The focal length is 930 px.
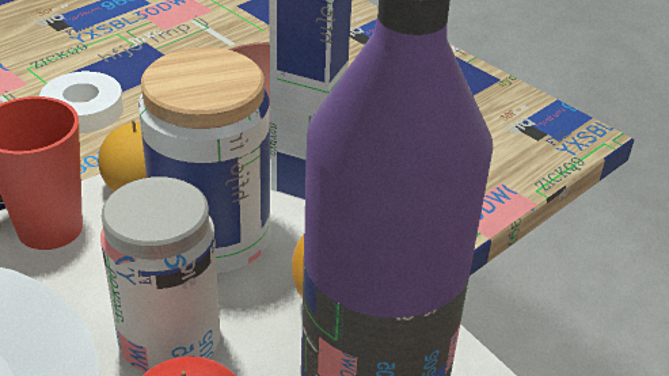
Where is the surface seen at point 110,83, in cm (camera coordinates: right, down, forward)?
(-20.5, -9.5, 85.9)

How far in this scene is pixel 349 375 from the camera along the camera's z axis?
0.490m

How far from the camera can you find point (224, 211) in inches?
25.66

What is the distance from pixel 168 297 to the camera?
56.8 centimetres

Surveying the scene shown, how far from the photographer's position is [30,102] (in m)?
0.691

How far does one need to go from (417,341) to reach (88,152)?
0.436 metres

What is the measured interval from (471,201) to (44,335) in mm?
337

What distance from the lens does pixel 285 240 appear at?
2.384ft

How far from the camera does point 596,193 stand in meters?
1.931

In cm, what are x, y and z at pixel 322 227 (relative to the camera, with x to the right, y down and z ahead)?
(-0.6, 1.9, 44.3)

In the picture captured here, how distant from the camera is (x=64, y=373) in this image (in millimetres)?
599

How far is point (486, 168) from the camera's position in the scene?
428 millimetres

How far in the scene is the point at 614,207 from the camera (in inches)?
74.76

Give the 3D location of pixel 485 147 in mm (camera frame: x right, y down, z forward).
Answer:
(69, -19, 427)

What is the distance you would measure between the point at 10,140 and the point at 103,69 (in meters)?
0.230
